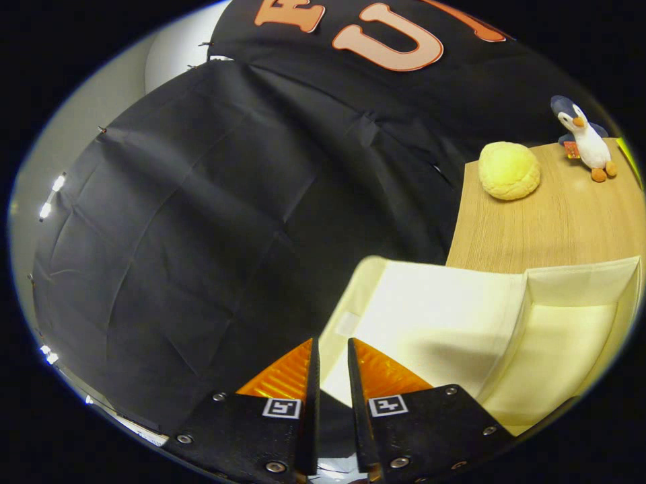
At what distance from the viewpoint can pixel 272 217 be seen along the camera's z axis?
70.8 cm

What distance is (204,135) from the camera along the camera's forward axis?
655 mm

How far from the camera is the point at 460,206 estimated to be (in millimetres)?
516

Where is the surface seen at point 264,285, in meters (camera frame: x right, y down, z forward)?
(-0.185, 0.156, 0.669)

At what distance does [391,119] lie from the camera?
0.710 meters

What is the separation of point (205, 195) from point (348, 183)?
517 mm

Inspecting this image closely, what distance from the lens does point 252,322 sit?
0.634 m

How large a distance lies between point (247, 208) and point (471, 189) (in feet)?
2.242

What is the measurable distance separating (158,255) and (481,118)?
117.3cm

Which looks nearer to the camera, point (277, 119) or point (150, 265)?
point (150, 265)

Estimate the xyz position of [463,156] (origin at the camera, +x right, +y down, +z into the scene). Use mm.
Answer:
(585, -424, 727)

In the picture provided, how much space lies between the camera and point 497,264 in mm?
349

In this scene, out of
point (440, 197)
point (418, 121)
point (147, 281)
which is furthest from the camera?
point (440, 197)

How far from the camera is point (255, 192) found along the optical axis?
0.702 meters

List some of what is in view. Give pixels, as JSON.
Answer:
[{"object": "upright plush penguin", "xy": [584, 138]}, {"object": "table", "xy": [564, 222]}, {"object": "storage box", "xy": [456, 323]}]

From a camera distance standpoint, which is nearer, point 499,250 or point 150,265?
point 499,250

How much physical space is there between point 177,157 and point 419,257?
108.0 cm

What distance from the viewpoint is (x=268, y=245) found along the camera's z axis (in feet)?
2.270
